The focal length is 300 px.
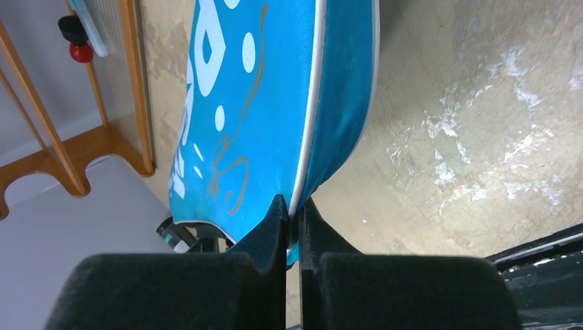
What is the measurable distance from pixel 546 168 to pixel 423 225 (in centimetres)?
12.3

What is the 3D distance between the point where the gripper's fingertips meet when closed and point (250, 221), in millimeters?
55

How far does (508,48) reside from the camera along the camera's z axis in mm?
188

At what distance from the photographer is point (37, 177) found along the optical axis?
29.86 inches

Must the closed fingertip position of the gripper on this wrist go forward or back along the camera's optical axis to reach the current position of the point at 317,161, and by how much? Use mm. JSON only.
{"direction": "back", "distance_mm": 38}

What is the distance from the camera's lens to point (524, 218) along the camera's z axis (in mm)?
239

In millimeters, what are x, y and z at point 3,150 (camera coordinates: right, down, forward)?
(-614, -40, 618)

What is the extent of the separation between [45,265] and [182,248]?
12.75 inches

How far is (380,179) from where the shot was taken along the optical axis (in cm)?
31.2

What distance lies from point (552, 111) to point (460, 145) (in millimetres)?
62

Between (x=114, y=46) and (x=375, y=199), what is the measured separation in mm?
512

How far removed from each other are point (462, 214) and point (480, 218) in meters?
0.015

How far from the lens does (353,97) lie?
0.110 m

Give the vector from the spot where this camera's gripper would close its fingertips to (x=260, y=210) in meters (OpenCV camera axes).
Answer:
(-0.020, 0.009, 0.028)

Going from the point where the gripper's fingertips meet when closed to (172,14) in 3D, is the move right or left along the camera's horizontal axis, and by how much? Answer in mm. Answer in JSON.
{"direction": "left", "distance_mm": 157}

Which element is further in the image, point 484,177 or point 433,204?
point 433,204

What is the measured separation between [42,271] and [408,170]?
889mm

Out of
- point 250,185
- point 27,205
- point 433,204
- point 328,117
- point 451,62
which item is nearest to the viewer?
point 328,117

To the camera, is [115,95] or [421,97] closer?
[421,97]

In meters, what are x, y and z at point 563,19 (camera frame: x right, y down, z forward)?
(0.150, -0.085, 0.166)

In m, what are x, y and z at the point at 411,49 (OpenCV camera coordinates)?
(0.086, -0.091, 0.224)

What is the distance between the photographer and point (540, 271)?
0.822ft

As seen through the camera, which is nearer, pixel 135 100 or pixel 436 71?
pixel 436 71

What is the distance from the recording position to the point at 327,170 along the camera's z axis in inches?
4.66

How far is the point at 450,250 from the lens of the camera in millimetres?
303

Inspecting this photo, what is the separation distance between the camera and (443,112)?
235 mm

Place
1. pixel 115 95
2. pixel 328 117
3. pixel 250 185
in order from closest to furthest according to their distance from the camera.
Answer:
1. pixel 328 117
2. pixel 250 185
3. pixel 115 95
